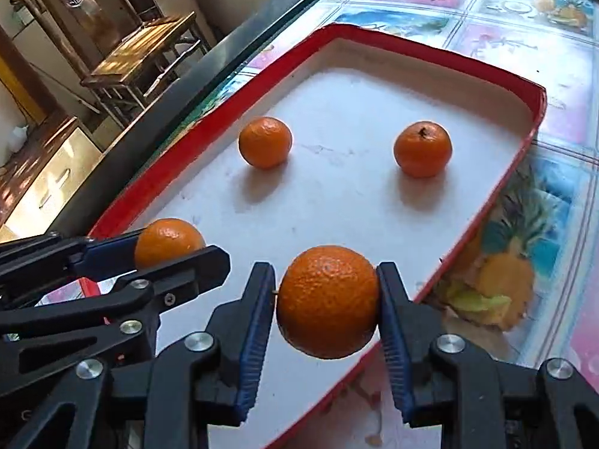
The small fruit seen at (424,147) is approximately 3 cm in width.
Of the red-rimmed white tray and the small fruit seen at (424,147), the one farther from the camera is the red-rimmed white tray.
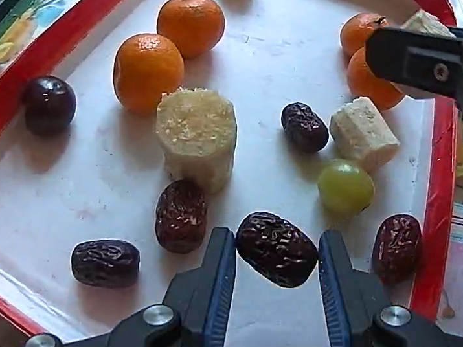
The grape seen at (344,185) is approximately 2 cm in width.
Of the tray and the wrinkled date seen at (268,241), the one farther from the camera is the tray.
